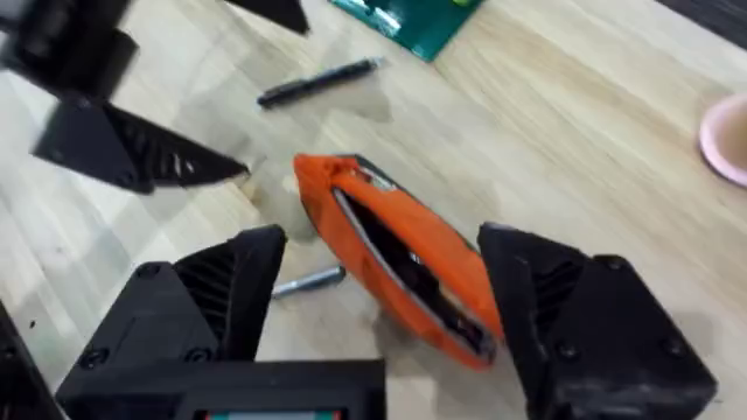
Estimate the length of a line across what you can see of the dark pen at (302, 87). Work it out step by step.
Physical size: about 13.8 cm
Edges: (258, 102), (381, 61)
Apparent size = sqrt((381 - 258)^2 + (102 - 61)^2) = 130 px
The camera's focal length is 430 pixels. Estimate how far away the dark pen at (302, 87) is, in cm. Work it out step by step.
Depth = focal length * physical size / apparent size = 430 * 13.8 / 130 = 45.6 cm
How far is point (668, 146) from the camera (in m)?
0.360
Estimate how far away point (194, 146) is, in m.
0.249
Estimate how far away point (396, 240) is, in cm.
30.3
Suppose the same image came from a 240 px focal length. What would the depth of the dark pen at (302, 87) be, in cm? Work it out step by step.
Depth = focal length * physical size / apparent size = 240 * 13.8 / 130 = 25.5 cm
